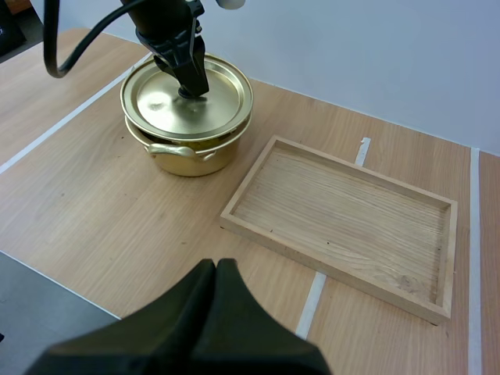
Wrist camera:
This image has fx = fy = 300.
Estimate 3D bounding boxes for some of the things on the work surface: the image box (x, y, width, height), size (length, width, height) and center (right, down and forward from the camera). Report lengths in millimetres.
wooden tray: [220, 137, 237, 187]; [258, 163, 25]; [114, 36, 378] mm

